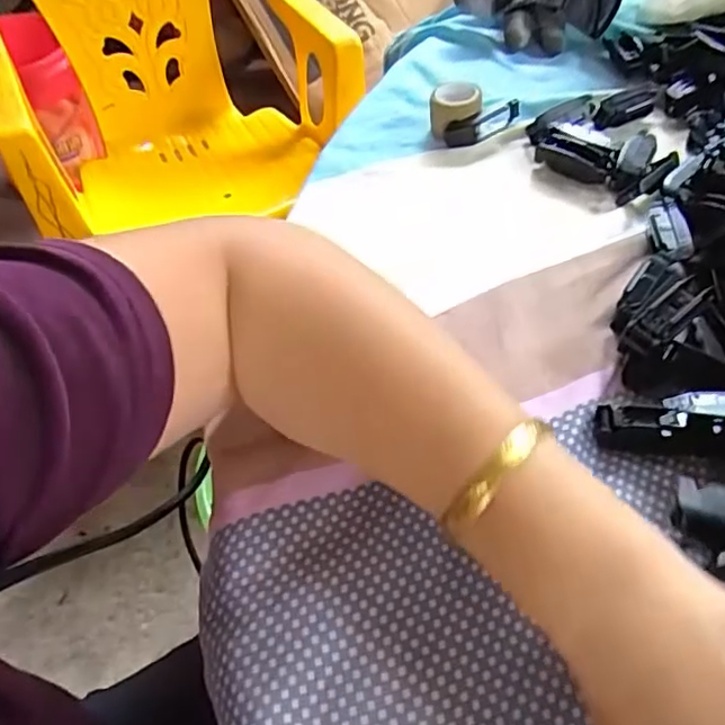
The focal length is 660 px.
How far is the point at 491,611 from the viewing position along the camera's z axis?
0.26 metres

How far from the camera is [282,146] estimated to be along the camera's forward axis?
1322 millimetres

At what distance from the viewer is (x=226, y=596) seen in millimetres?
271

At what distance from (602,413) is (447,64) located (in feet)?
1.16

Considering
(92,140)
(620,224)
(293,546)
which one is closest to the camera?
(293,546)

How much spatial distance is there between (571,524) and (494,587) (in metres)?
0.07

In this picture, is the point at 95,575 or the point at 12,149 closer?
the point at 12,149

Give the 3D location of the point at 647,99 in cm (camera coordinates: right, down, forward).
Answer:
(19.7, -18.1, 45.6)

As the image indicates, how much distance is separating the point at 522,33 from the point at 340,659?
1.550 ft

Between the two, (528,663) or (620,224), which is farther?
(620,224)

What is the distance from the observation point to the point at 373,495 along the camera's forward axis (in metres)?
0.29

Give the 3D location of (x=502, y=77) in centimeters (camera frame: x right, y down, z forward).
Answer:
(11.1, -22.5, 52.2)

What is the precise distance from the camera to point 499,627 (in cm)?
25.3

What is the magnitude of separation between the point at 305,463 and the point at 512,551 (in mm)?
108

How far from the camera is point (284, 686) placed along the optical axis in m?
0.24

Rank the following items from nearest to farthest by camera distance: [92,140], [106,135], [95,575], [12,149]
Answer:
[12,149] → [95,575] → [106,135] → [92,140]

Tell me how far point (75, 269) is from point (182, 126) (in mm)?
1204

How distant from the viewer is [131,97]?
134.7 centimetres

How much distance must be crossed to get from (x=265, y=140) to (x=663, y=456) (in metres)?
1.19

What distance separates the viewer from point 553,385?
1.038ft

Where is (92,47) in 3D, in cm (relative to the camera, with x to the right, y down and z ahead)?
(-51.9, -60.6, 127.3)

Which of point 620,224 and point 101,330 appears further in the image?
point 620,224

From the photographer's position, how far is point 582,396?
310mm
